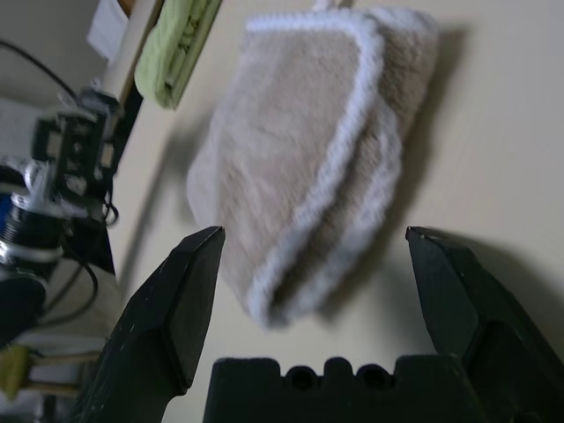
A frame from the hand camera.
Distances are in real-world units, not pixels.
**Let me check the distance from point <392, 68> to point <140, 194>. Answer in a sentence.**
The vector from point <392, 68> to point <140, 194> has a length of 17.2 in.

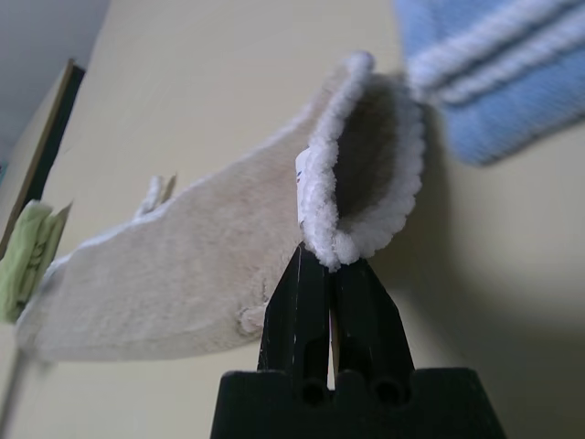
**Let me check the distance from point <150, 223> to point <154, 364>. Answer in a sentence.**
The vector from point <150, 223> to point <154, 364> has a length of 4.4 in.

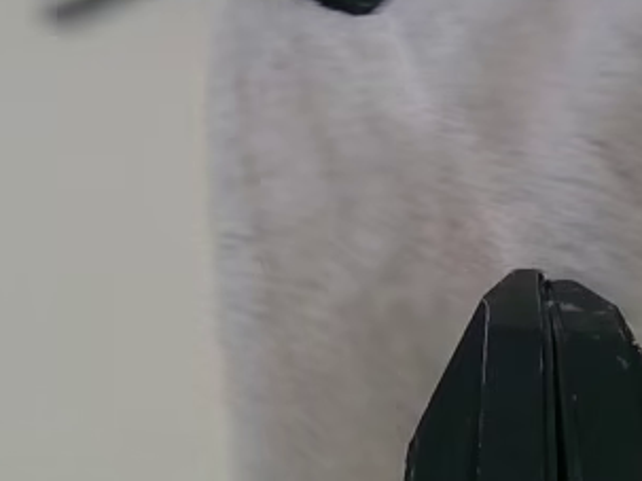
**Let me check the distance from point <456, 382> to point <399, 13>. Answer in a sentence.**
The vector from point <456, 382> to point <399, 13> has a length of 4.4 in.

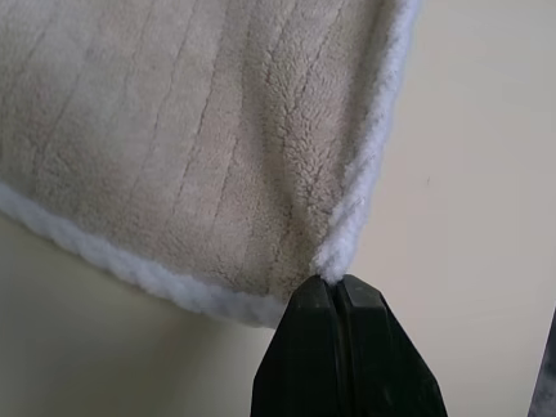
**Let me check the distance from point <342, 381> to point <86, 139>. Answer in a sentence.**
The vector from point <342, 381> to point <86, 139> has a length of 4.0 in.

